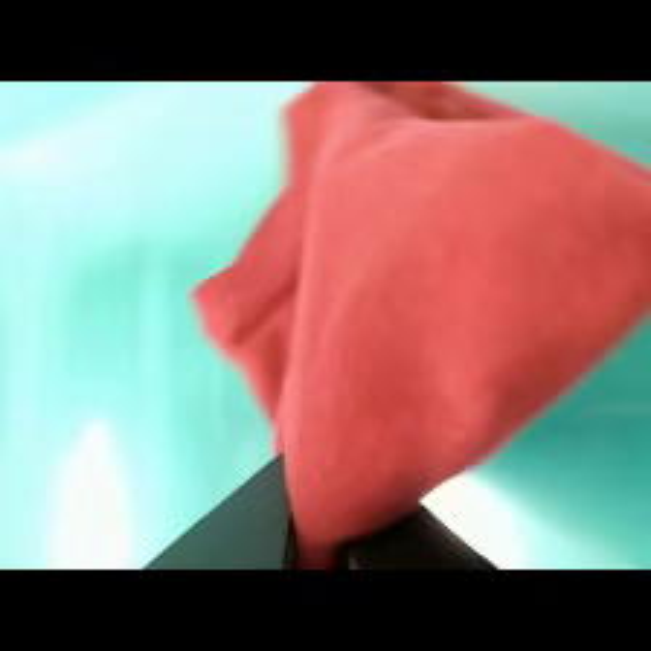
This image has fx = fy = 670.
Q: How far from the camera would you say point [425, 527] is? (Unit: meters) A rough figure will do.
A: roughly 0.12 meters
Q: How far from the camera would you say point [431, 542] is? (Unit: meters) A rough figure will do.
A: roughly 0.11 meters
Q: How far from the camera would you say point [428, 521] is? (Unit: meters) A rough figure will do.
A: roughly 0.12 meters
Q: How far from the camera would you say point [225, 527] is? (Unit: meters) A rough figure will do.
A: roughly 0.12 meters
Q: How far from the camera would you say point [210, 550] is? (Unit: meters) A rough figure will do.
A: roughly 0.11 meters
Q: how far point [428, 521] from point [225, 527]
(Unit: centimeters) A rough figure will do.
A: roughly 4 centimeters
